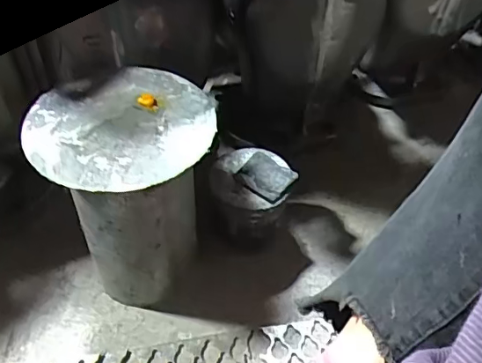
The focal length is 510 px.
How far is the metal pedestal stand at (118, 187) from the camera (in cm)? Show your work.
Edge pixels: (127, 67), (127, 305)
Physical size ≈ 23.0 cm
Size in the image = 305 − 67 = 238 px
Distance = focal length × physical size ÷ size in the image = 510 × 23.0 ÷ 238 = 49.3 cm
